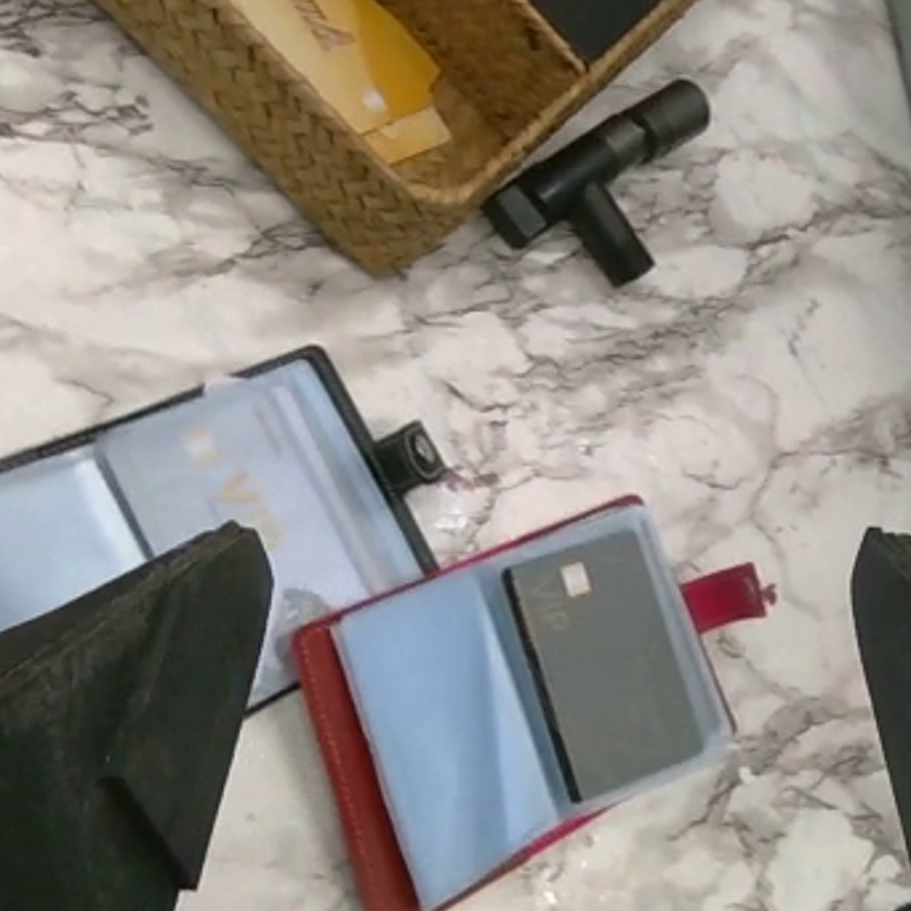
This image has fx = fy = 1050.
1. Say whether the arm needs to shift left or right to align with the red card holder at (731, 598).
right
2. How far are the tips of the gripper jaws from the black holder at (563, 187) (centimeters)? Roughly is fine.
30 cm
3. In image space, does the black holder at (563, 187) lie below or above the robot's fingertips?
above
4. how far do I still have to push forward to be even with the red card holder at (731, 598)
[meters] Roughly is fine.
0.12 m
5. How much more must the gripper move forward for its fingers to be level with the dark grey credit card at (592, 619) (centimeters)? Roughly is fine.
11 cm
